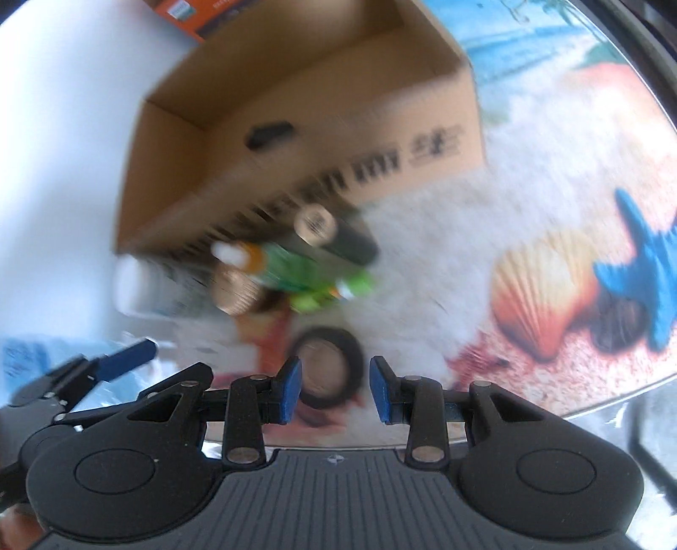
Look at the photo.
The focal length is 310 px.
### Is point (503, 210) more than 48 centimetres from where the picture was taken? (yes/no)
no

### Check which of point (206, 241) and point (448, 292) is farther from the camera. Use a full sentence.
Of the pair point (206, 241) and point (448, 292), the one farther out is point (206, 241).

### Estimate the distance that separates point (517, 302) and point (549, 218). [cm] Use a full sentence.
distance from point (517, 302) to point (549, 218) is roughly 7 centimetres

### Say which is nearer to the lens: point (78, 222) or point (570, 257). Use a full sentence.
Of point (78, 222) and point (570, 257), the shallower in depth is point (570, 257).

